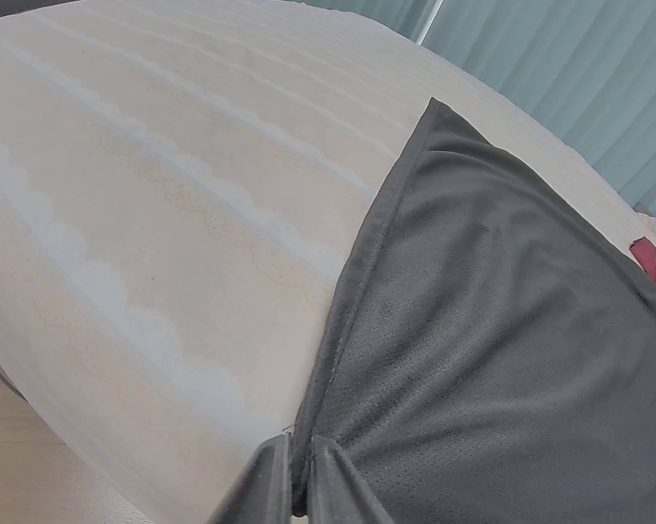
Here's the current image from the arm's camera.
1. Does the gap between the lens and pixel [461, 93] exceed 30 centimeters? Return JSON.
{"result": true}
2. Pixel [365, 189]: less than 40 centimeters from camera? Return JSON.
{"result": true}
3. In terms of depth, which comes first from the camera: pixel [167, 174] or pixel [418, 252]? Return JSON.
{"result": "pixel [167, 174]"}
